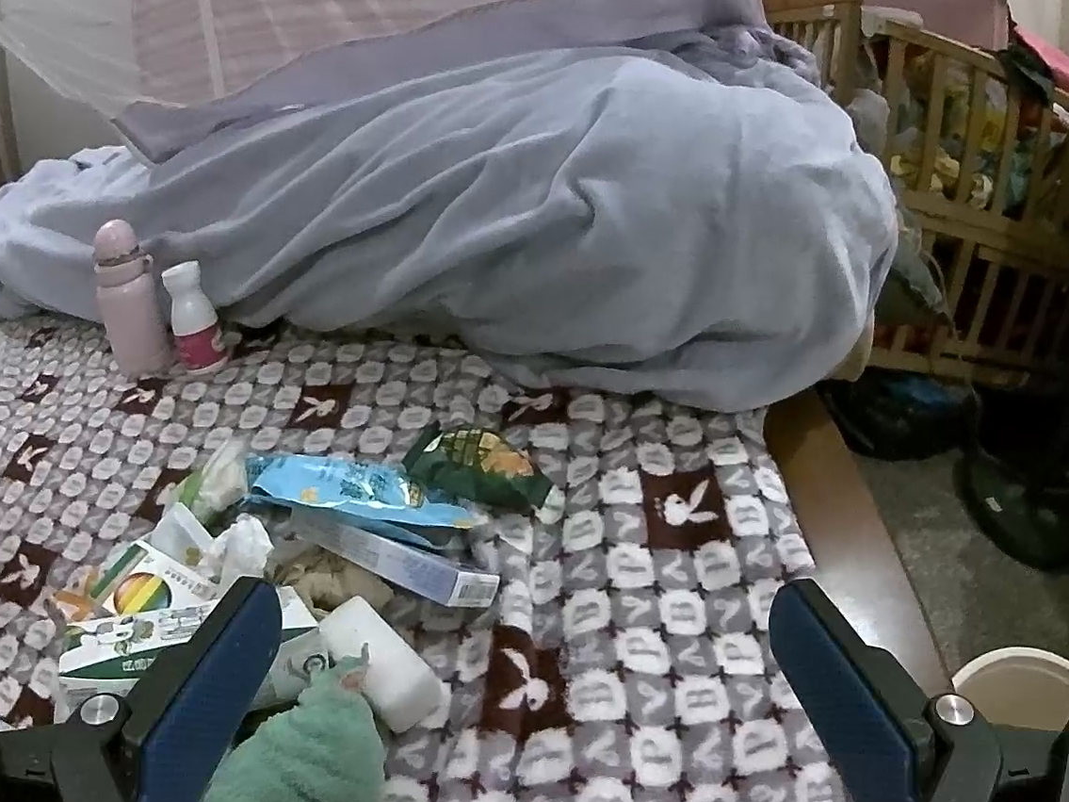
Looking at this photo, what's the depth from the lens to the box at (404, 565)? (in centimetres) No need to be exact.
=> approx. 27 cm
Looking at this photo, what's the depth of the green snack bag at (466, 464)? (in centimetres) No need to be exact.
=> approx. 35 cm
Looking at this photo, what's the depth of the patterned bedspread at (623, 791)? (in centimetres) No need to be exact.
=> approx. 20 cm
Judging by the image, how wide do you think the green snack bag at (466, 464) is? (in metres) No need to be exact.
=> approx. 0.04 m
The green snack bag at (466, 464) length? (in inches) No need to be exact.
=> approx. 3 in
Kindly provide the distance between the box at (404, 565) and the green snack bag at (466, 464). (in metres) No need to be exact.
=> approx. 0.09 m
